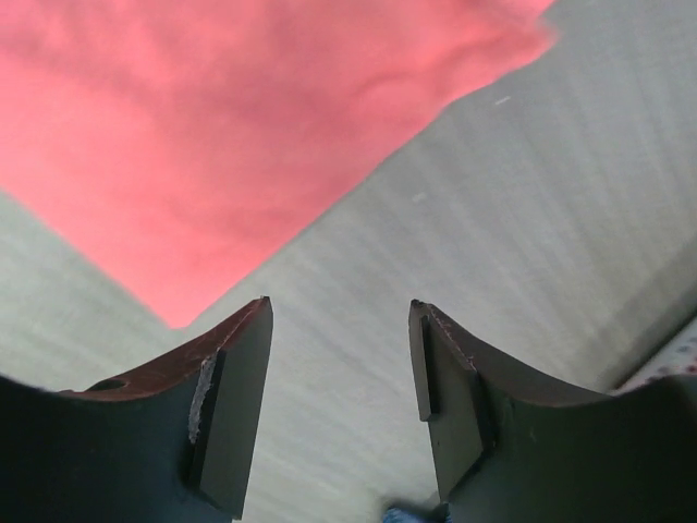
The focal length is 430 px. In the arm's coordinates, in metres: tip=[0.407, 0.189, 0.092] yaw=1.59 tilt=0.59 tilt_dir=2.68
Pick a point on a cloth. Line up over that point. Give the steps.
Cloth: at (180, 133)
Spot straight below the gripper: (301, 248)
Offset right in the image ≈ -0.048 m
Offset up in the image ≈ 0.059 m
Image right, in the arm's axes = (cos(yaw), sin(yaw)) = (cos(1.59), sin(1.59)) = (-0.019, 1.000)
Image up, in the arm's axes = (-sin(yaw), cos(yaw)) = (-1.000, -0.019)
Move = offset right × image right + offset up × image up = -0.048 × (-0.019, 1.000) + 0.059 × (-1.000, -0.019) = (-0.058, -0.049) m
New position = tip + move = (0.407, 0.189) + (-0.058, -0.049) = (0.349, 0.140) m
Distance to move = √((-0.058)² + (-0.049)²) = 0.076 m
Lined up to begin with (within 0.02 m)? 0.076 ≥ 0.02, so no
